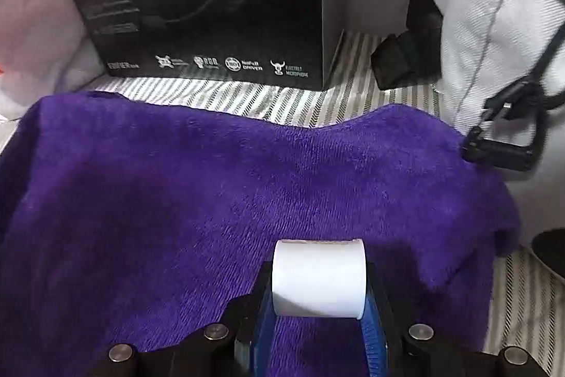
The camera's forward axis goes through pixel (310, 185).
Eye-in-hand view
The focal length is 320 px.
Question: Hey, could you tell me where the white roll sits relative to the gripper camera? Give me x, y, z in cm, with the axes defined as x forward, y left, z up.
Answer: [9.9, 0.1, -2.8]

